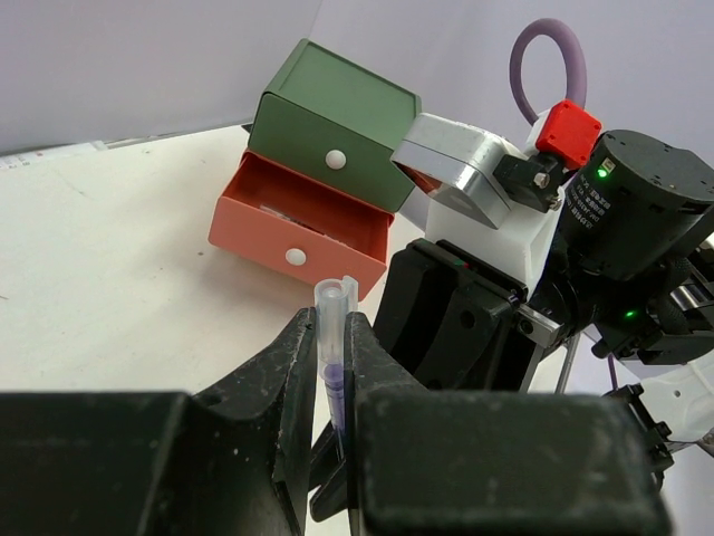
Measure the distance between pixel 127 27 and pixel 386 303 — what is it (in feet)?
1.86

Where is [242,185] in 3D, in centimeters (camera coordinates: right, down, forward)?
(-12.7, -10.3, 52.6)

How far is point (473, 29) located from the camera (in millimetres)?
696

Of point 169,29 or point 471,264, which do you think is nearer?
point 471,264

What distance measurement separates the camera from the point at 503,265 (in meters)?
0.18

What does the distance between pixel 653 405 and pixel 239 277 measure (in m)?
0.50

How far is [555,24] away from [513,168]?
79 millimetres

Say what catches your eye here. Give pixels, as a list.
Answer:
- clear cap (331,324)

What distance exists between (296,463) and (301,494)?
0.02 metres

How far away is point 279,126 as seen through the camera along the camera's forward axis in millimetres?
453

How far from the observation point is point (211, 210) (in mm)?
611

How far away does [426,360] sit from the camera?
186mm

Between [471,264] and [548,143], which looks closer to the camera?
[548,143]

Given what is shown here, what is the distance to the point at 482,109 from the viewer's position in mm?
736

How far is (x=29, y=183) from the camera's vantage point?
51.1cm

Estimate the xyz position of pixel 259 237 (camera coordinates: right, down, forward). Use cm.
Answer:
(-9.1, -3.6, 44.8)

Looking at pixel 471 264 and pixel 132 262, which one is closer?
pixel 471 264

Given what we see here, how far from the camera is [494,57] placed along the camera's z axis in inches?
27.42
